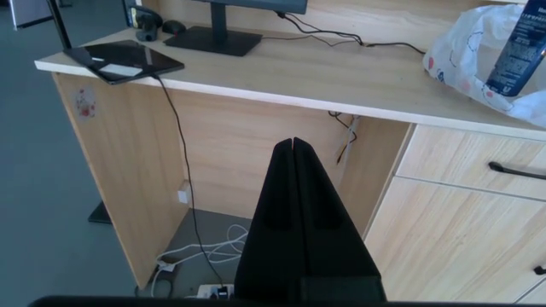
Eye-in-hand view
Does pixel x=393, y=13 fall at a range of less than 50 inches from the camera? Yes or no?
yes

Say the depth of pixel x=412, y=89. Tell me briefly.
Maybe 24.3 inches.

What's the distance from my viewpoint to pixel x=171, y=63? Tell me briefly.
23.4 inches.

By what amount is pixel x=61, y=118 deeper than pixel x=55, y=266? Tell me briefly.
By about 29.2 inches.

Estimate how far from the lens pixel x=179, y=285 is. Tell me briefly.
Maybe 46.9 inches.

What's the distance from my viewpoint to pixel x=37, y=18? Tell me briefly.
It's about 35.5 inches away.

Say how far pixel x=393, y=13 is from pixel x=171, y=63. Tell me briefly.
I'd say 25.7 inches.

